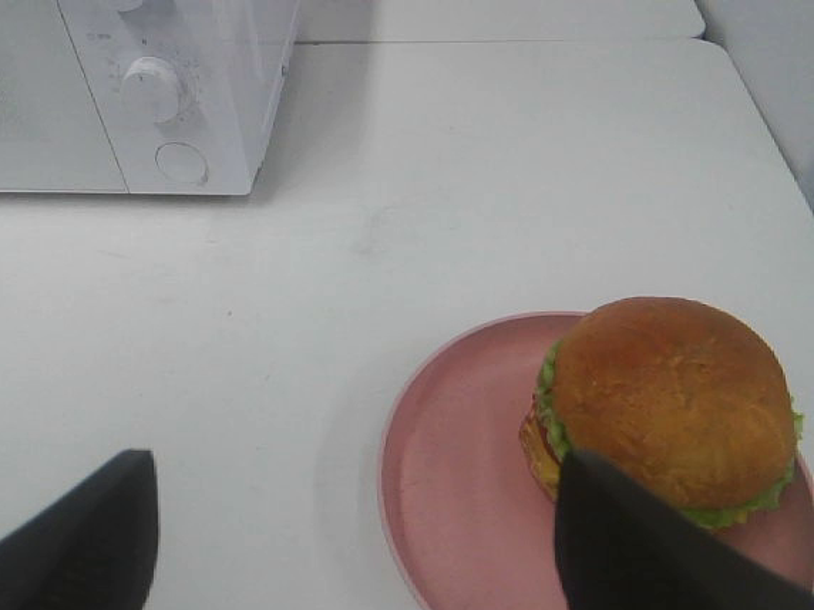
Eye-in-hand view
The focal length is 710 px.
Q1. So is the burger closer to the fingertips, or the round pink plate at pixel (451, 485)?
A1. burger

